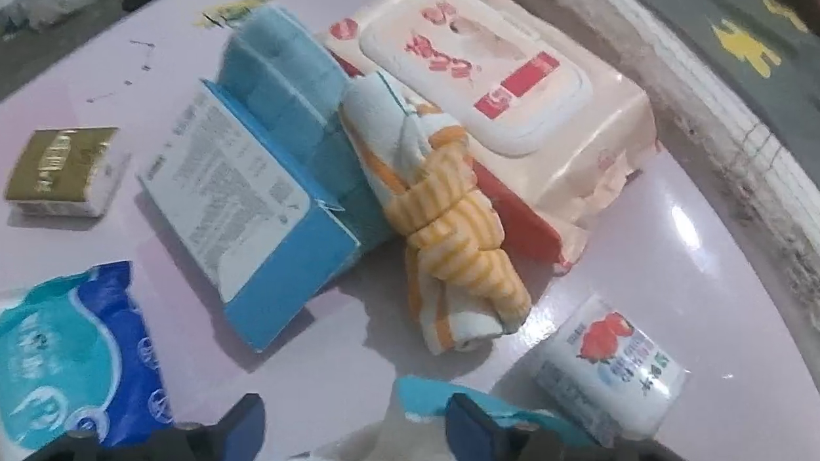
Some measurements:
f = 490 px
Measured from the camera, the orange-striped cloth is 8 inches away.
